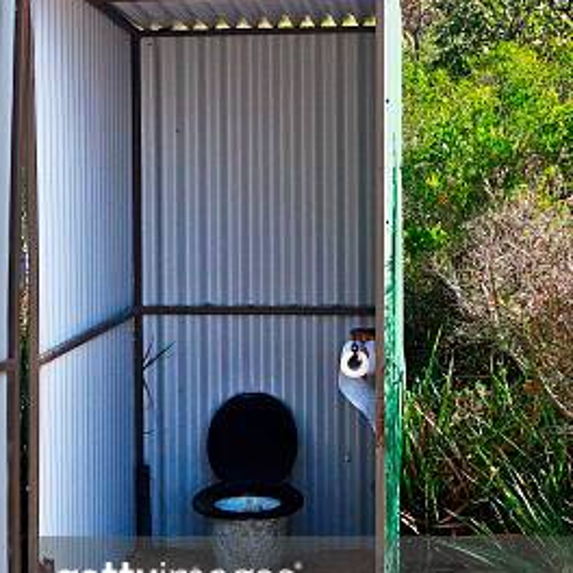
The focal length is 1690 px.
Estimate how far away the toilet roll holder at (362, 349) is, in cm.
670.7
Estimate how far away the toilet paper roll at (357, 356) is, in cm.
669.1
